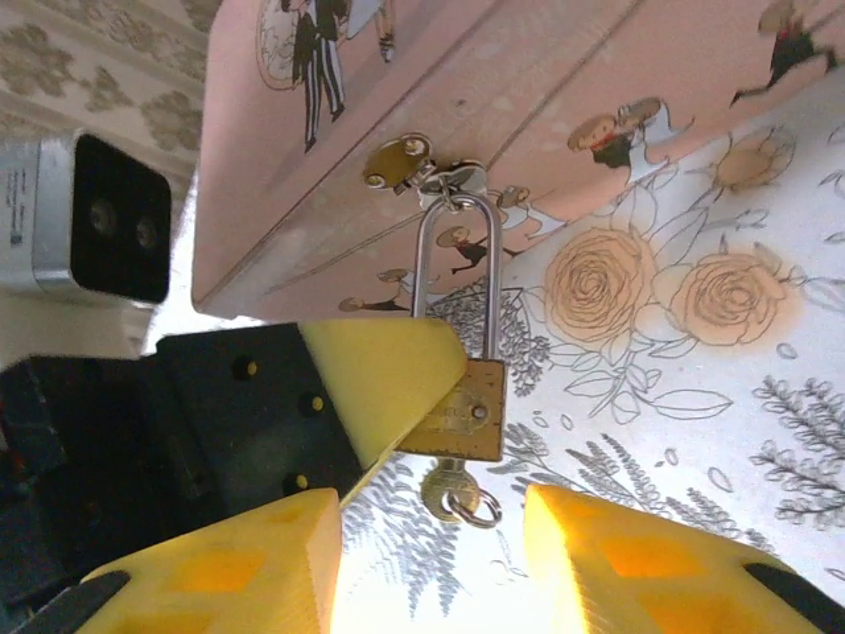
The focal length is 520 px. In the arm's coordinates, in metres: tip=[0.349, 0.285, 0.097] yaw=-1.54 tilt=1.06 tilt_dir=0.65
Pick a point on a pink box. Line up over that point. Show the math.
Pink box: pixel (528, 79)
Spot straight below the gripper: (639, 507)
Offset right in the picture ≈ 0.021 m (measured in the arm's xy plane; from this camera angle, the point appears left of the landing spot)
Offset up in the picture ≈ 0.095 m
Picture right, in the arm's axes = (cos(yaw), sin(yaw)) = (cos(-1.54), sin(-1.54)) = (0.031, -1.000)
Picture up, in the arm's axes = (-sin(yaw), cos(yaw)) = (1.000, 0.031)
Move = offset right · picture right + offset up · picture up = 0.021 · (0.031, -1.000) + 0.095 · (1.000, 0.031) = (0.096, -0.018) m
New position = tip + move = (0.349, 0.285) + (0.096, -0.018) = (0.445, 0.267) m
Length of the move = √(0.096² + (-0.018)²) = 0.098 m
Lined up before the move (within 0.02 m)? 0.098 ≥ 0.02, so no
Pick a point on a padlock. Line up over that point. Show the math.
Padlock: pixel (465, 411)
Spot straight below the gripper: (639, 507)
Offset right in the picture ≈ -0.016 m
Offset up in the picture ≈ 0.024 m
Picture right, in the arm's axes = (cos(yaw), sin(yaw)) = (cos(-1.54), sin(-1.54)) = (0.031, -1.000)
Picture up, in the arm's axes = (-sin(yaw), cos(yaw)) = (1.000, 0.031)
Move = offset right · picture right + offset up · picture up = -0.016 · (0.031, -1.000) + 0.024 · (1.000, 0.031) = (0.024, 0.017) m
New position = tip + move = (0.349, 0.285) + (0.024, 0.017) = (0.373, 0.302) m
Length of the move = √(0.024² + 0.017²) = 0.029 m
Lined up before the move (within 0.02 m)? 0.029 ≥ 0.02, so no
